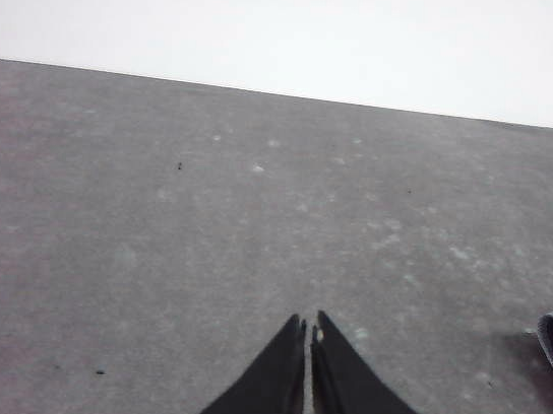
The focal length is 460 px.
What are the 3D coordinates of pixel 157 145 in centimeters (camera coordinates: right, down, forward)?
(-12.6, -6.5, 50.2)

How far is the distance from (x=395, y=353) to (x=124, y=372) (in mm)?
158

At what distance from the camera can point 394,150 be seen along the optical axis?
58.0 cm

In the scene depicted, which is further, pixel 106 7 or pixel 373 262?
pixel 106 7

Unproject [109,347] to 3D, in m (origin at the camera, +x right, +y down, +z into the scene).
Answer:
(-0.093, 0.079, 0.265)

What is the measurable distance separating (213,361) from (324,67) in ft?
1.774

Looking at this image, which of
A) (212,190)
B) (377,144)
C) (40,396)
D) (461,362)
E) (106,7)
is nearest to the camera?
(40,396)

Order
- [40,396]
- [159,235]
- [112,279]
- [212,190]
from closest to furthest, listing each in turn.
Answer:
[40,396], [112,279], [159,235], [212,190]

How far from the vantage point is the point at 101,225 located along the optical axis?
14.39 inches

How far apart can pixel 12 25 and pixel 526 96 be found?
0.767 m

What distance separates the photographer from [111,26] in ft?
2.199

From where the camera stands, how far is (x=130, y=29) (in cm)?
67.2

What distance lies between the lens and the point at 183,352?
266 mm

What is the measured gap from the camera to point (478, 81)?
2.335ft

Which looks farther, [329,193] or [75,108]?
[75,108]

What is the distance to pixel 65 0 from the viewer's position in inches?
25.68

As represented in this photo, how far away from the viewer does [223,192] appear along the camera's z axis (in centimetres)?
43.3

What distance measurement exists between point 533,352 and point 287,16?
542 mm

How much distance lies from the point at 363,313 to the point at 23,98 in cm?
48.1

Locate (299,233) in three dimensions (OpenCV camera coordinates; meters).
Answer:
(0.019, 0.023, 0.388)

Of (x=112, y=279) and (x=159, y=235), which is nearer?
(x=112, y=279)

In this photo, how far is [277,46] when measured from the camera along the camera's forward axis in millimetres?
684

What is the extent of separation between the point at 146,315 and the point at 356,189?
260mm
